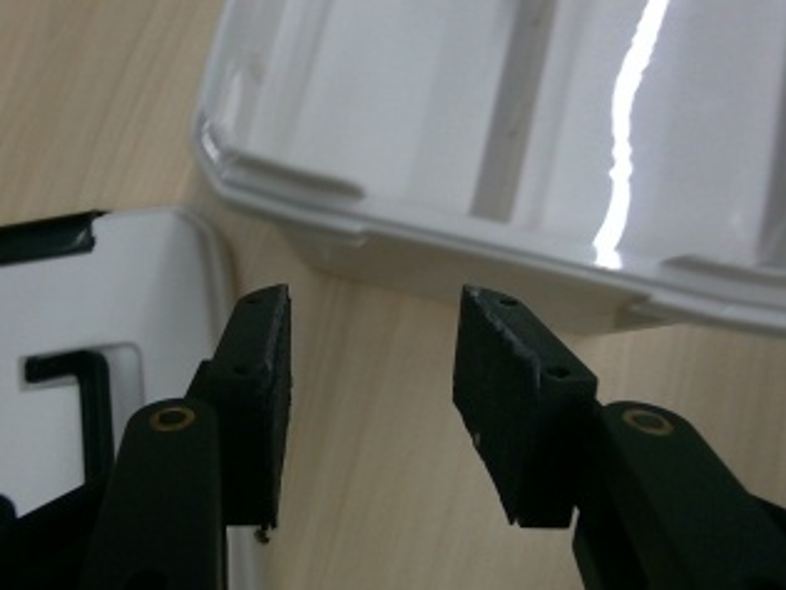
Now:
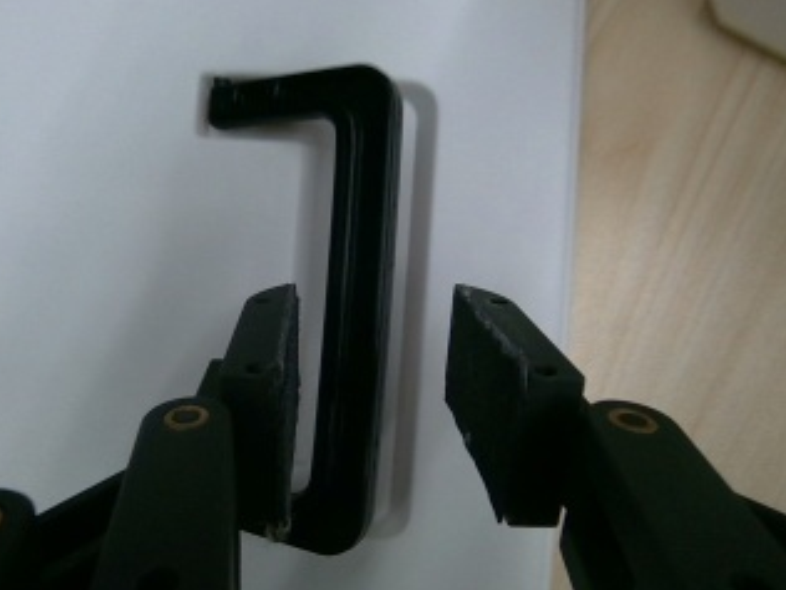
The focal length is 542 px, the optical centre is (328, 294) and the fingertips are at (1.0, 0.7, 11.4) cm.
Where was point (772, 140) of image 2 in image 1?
[354, 319]
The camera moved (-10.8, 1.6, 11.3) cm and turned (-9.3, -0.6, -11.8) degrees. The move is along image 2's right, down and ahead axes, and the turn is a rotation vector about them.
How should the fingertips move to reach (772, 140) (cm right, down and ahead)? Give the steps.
In image 1: (354, 319)
Lens distortion: small
Corrected for the turn = (354, 319) rotated by (9.3, 0.6, 11.8) degrees = (363, 237)
Parallax in x = 363 - 772 = -409 px
Pixels from centre = 363 - 328 = 35 px
Depth = (focal length · move right - pixels from centre · move ahead) / parallax = (542 · (-10.8) - 35 · 11.3) / (-409) = (-5853.6 - 395.5) / (-409) = -6249.1 / (-409) = 15.3 cm
Right of the camera ≈ 12.7 cm
Down from the camera ≈ -4.4 cm
Offset = (right, down, depth) - fingertips = (12.7, -4.4, 15.3) - (1.0, 0.7, 11.4) = (11.7, -5.1, 3.9) cm
Between the fingers? no
